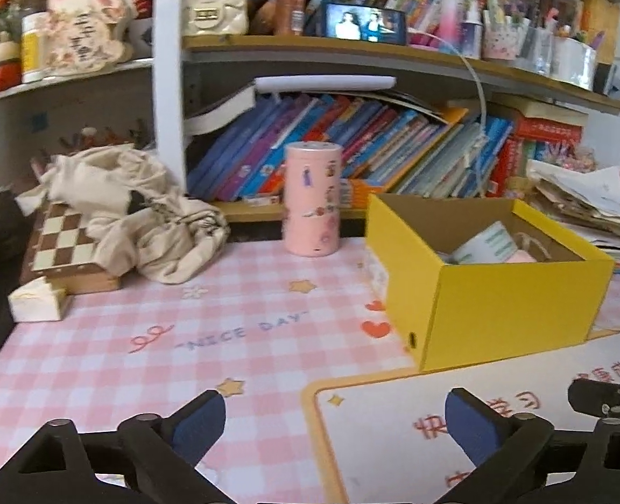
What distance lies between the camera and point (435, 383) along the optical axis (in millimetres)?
358

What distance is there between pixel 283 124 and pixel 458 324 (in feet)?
1.549

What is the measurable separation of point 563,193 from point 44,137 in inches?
43.25

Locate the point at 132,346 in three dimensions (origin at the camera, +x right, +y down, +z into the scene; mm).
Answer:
(-194, 97, 399)

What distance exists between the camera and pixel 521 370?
37.0 cm

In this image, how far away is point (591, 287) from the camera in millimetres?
368

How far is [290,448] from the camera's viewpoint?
289 mm

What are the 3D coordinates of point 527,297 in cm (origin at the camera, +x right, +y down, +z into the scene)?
(21.4, 4.1, 35.3)

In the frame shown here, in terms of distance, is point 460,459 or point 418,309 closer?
point 460,459

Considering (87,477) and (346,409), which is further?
(346,409)

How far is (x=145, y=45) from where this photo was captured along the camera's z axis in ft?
1.890

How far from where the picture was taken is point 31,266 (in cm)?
45.9

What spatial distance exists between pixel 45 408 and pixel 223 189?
1.588 ft

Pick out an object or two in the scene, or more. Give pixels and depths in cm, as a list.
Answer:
- yellow cardboard box (513,314): 35.9 cm
- crumpled cloth (131,212): 51.2 cm

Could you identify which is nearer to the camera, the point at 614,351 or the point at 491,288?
the point at 491,288

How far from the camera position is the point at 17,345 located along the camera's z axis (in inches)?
15.04

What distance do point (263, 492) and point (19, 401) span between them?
268mm

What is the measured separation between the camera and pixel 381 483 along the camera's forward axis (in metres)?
0.257
